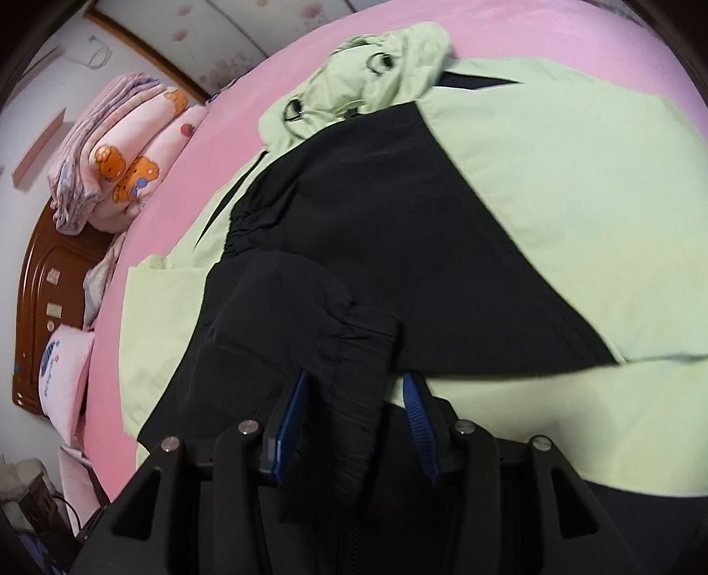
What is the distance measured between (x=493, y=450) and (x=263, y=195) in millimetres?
231

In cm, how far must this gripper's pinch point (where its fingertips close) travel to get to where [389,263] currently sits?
5.9

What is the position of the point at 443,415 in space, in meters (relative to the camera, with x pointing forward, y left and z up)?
(0.083, -0.030, -0.038)

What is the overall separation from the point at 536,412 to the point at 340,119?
27.6 cm

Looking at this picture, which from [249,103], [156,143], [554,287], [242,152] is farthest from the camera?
[156,143]

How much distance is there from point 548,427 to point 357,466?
0.082m

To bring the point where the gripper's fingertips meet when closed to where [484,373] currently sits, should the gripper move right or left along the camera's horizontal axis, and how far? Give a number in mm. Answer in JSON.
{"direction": "right", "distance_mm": 52}

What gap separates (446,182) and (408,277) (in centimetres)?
5.8

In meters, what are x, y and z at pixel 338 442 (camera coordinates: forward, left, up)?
(0.106, 0.007, -0.060)

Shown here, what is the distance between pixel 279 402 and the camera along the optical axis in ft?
0.297

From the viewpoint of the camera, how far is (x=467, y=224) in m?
0.119

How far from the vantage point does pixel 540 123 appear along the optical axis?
0.395ft

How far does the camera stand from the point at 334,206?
161 millimetres

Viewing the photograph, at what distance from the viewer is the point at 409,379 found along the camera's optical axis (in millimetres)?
106

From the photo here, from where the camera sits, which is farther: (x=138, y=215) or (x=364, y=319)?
(x=138, y=215)

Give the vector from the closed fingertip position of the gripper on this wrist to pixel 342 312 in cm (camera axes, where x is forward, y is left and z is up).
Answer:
(0.1, 0.7, 3.3)

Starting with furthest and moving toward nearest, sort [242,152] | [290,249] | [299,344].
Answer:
1. [242,152]
2. [290,249]
3. [299,344]

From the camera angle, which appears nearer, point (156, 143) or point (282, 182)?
point (282, 182)

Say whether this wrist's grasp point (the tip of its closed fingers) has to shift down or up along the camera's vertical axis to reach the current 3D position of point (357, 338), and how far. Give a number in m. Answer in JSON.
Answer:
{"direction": "up", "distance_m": 0.021}

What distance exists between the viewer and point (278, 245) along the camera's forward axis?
0.584ft

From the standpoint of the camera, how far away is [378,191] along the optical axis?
14.7cm

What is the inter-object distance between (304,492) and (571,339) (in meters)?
0.132

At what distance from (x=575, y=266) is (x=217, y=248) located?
282 mm

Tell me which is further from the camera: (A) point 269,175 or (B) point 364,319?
(A) point 269,175

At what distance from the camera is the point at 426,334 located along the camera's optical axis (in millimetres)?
116

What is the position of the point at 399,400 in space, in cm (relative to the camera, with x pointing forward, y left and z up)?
(11.4, -2.0, -4.3)

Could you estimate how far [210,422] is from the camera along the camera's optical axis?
132 millimetres
